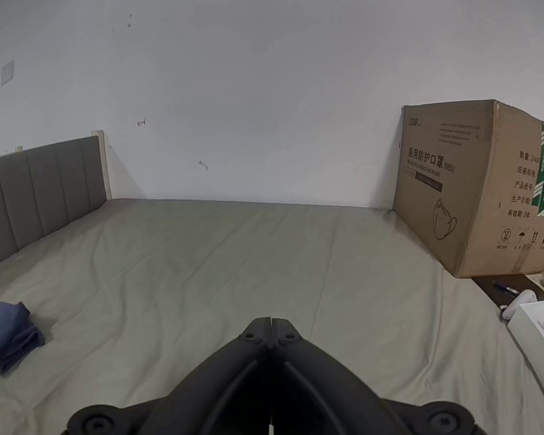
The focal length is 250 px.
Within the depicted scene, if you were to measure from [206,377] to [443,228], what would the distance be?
847 millimetres

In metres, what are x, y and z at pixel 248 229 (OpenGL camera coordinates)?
(-0.083, -0.042, -0.878)

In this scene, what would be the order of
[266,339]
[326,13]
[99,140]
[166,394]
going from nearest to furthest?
[266,339] < [166,394] < [326,13] < [99,140]

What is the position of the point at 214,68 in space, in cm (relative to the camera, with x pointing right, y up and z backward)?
(-26.0, 68.0, -100.3)

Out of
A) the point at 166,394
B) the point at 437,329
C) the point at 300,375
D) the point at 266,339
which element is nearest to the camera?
the point at 300,375

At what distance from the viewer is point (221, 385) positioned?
6.3 centimetres

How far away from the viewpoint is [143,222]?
35.62 inches

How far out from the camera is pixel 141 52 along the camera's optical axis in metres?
0.975

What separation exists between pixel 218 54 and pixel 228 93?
0.645ft

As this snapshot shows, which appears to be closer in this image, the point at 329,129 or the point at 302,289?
the point at 302,289

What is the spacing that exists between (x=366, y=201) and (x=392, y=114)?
435 millimetres

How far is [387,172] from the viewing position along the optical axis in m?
1.110

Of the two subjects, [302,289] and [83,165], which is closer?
[302,289]

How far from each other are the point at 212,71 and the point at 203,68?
5.1 cm

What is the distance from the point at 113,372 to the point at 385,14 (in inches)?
60.03

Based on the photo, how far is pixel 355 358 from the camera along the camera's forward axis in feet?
1.219

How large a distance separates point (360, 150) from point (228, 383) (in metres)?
1.164

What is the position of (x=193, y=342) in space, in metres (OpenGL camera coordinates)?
(-0.139, -0.223, -0.400)

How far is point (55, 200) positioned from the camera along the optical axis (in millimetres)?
827

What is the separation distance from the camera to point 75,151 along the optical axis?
93.2 centimetres

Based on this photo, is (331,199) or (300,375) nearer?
(300,375)

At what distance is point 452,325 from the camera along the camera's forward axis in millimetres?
416

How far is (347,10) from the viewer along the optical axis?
0.854 meters
